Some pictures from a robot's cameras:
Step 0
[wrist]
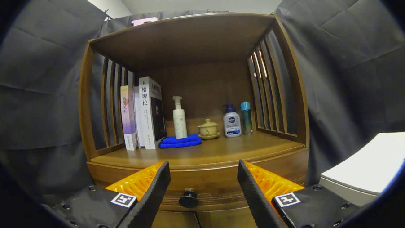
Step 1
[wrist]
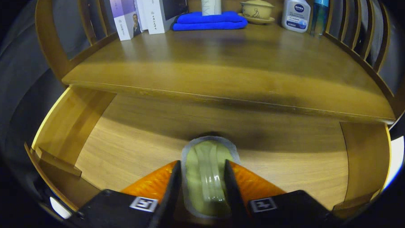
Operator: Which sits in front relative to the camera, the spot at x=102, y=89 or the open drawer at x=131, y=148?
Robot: That would be the spot at x=102, y=89.
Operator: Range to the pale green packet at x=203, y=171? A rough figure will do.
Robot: It's roughly 14 centimeters from the lens.
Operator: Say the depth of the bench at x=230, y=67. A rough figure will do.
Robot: Depth: 13 centimeters.
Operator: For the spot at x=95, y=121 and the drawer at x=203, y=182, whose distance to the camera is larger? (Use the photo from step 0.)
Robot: It's the spot at x=95, y=121.
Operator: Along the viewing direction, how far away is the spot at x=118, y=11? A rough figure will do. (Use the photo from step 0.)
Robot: 125 centimeters, roughly.
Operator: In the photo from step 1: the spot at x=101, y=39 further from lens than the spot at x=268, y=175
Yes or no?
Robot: yes
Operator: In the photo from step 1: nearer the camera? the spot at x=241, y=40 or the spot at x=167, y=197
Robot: The spot at x=167, y=197, by the look of it.
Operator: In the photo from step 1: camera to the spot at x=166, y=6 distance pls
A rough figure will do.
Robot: Depth: 19 centimeters.
